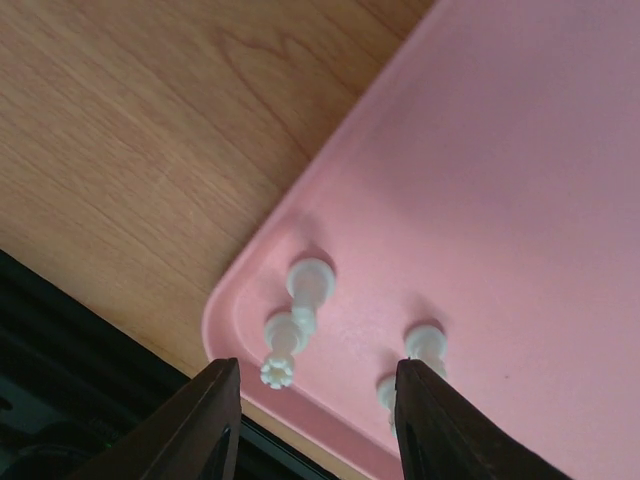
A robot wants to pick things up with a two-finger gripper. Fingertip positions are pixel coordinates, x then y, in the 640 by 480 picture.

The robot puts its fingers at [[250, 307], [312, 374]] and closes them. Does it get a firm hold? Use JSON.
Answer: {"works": true}

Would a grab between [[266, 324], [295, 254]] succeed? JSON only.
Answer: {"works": false, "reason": "finger_hits_object"}

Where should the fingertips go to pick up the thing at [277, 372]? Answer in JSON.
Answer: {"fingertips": [[263, 301], [321, 367]]}

